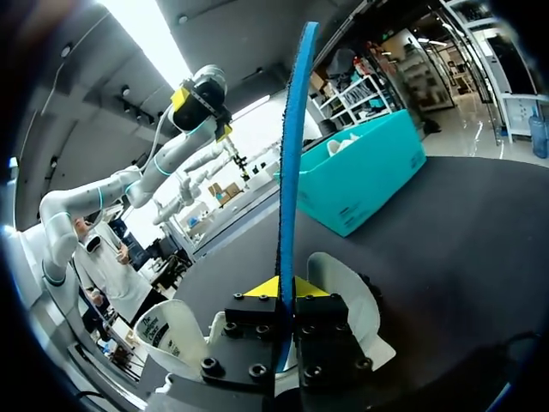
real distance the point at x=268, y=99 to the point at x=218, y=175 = 2.4 meters
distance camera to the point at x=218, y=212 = 4.1 meters
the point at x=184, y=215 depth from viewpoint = 4.0 meters
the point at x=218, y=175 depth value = 4.1 meters
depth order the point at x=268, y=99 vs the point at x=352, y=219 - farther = The point at x=268, y=99
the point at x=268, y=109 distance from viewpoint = 4.1 meters
